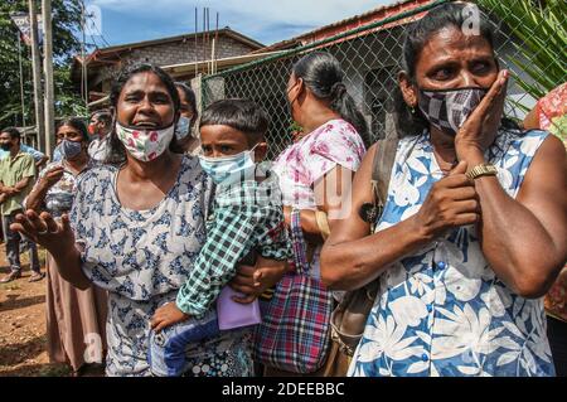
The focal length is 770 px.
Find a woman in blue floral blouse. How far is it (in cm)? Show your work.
Pixel: (139, 228)
Edges: (124, 72), (149, 374)
Span in the image = sqrt((149 - 124)^2 + (374 - 72)^2) = 303 px
True span: about 73.8 cm
Depth = focal length * true span / span in the image = 770 * 73.8 / 303 = 187.5 cm
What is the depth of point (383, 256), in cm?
148.5
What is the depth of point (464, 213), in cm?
140.3
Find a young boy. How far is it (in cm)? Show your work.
Pixel: (226, 228)
Edges: (175, 374), (258, 107)
Span in the image = sqrt((258 - 175)^2 + (374 - 107)^2) = 280 px
True span: about 65.3 cm
Depth = focal length * true span / span in the image = 770 * 65.3 / 280 = 179.6 cm
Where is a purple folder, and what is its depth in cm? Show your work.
Pixel: (236, 310)
Edges: (217, 303), (260, 321)
Span in the image = sqrt((260 - 217)^2 + (321 - 303)^2) = 47 px
True span: about 10.9 cm
Depth = focal length * true span / span in the image = 770 * 10.9 / 47 = 178.6 cm
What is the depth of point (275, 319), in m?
1.930
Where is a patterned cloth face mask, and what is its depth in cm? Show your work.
Pixel: (449, 106)
Edges: (422, 112), (481, 100)
Span in the image = sqrt((481 - 422)^2 + (112 - 100)^2) = 60 px
True span: about 11.9 cm
Depth = focal length * true span / span in the image = 770 * 11.9 / 60 = 152.7 cm
